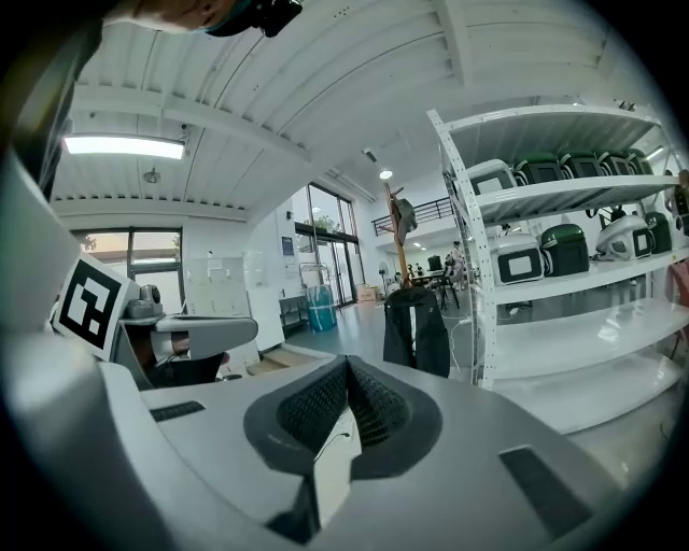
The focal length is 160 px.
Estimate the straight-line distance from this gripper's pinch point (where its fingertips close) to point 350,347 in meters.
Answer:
2.314

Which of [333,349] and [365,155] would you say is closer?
[333,349]

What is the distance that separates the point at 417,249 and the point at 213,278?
6.662 metres

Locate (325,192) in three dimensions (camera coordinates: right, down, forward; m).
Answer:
(-0.754, -3.108, 5.593)

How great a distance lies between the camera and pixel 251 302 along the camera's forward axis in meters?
2.452

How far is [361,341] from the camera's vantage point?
236.1 centimetres

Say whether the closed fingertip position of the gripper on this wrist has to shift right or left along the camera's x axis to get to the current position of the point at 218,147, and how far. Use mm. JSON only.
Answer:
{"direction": "left", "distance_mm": 1464}

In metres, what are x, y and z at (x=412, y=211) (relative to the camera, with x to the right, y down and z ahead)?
(0.372, -0.361, 0.835)

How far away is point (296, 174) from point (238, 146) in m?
0.852

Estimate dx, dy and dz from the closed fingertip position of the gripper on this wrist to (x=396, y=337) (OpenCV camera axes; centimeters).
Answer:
(25.0, 24.2, 62.9)

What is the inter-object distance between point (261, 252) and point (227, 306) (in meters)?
1.280

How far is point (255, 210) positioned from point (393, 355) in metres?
3.284

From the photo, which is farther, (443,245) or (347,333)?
(443,245)

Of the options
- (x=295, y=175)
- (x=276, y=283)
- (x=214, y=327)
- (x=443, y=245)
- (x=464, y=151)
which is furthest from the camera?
(x=443, y=245)

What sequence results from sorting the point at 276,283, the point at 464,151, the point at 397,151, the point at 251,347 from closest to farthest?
1. the point at 464,151
2. the point at 251,347
3. the point at 276,283
4. the point at 397,151

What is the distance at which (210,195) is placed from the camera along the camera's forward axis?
2.060 m

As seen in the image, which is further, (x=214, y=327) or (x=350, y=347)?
(x=350, y=347)

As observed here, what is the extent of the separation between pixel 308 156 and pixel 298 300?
9.534 ft

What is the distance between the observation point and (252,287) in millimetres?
2598

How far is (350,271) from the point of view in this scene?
235.32 inches

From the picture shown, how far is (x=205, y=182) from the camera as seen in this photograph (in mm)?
1739

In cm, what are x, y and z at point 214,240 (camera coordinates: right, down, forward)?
(-234.1, -63.5, 240.5)

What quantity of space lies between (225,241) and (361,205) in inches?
228.18

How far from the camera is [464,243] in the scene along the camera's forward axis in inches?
41.01

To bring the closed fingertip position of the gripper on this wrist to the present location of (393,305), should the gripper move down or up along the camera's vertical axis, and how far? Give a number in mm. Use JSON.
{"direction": "down", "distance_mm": 93}

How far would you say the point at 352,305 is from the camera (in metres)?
5.628

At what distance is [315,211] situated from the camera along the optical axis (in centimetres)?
500.8
